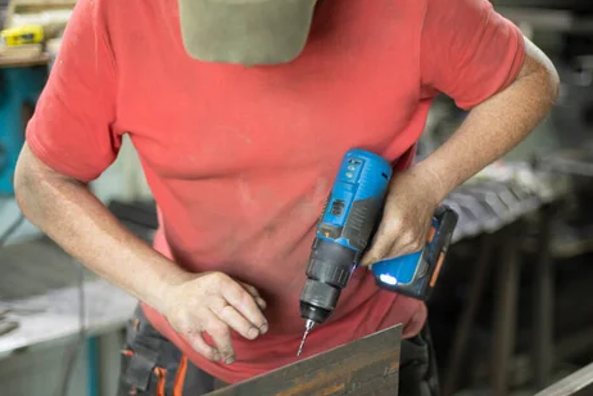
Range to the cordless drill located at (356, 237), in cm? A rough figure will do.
~155 centimeters
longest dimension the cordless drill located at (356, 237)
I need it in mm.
~235 millimeters
